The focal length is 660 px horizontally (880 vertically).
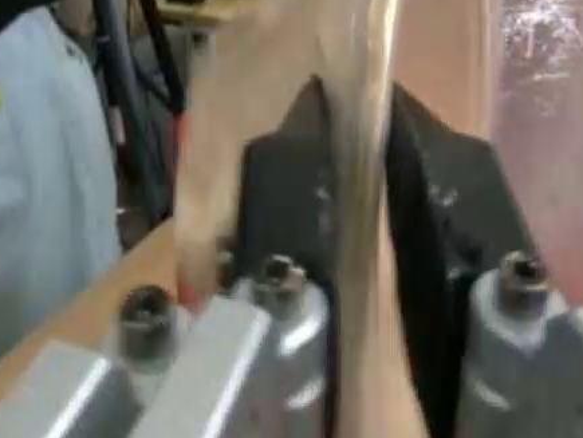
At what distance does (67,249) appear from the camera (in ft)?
3.20

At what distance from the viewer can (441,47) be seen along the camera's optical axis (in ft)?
0.61

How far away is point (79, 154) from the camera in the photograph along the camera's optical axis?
38.55 inches

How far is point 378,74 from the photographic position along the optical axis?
0.420ft

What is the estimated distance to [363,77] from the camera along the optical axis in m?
0.13

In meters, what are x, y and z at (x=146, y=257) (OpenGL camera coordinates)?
(-0.167, -0.032, -0.758)

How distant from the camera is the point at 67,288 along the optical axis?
983 millimetres

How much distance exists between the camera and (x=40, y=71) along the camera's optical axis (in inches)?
35.99

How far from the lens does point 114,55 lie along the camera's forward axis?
43.24 inches

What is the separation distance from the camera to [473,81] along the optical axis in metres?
0.19
